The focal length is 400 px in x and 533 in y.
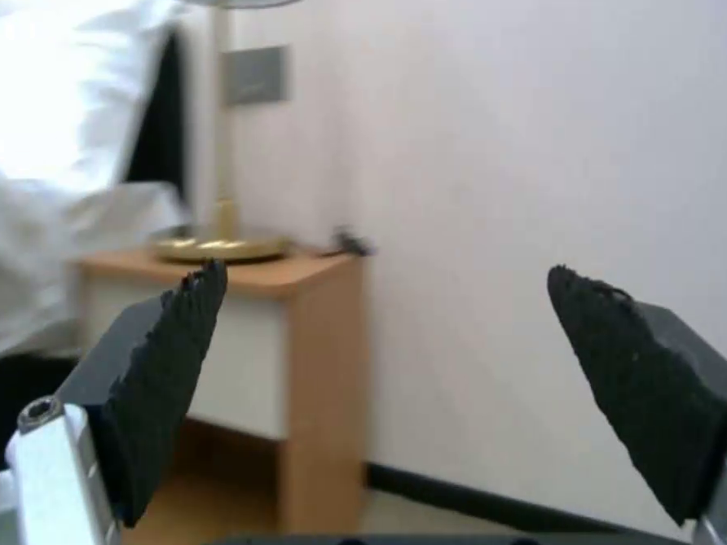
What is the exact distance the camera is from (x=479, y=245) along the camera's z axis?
31.72 inches

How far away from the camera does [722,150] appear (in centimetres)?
66.6

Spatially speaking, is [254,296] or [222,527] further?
[222,527]

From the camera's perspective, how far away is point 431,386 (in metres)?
0.86

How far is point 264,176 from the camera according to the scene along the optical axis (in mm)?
943

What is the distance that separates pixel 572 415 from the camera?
30.62 inches

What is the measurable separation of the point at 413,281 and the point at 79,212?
646 millimetres

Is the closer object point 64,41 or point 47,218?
point 47,218

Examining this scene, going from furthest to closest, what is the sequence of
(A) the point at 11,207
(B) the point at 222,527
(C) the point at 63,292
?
(B) the point at 222,527 > (C) the point at 63,292 > (A) the point at 11,207

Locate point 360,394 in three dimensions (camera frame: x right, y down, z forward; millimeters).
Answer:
(-6, 187, 800)

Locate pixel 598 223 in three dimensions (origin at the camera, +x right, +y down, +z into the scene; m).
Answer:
(0.434, -0.068, 0.734)

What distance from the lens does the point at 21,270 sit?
51.1cm

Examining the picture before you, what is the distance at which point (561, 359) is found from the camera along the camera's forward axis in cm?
77.5

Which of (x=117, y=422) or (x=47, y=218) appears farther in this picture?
(x=47, y=218)

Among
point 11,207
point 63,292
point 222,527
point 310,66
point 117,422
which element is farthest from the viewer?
point 310,66

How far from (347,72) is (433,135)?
21.9 centimetres

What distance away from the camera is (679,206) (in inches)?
27.25

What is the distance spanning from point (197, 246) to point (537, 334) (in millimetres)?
638

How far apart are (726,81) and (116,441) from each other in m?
0.91

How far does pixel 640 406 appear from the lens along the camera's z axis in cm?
8.9

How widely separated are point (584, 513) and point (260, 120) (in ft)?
3.10

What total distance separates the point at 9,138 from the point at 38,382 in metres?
0.34

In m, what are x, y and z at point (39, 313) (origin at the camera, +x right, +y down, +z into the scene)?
(-0.460, 0.043, 0.546)
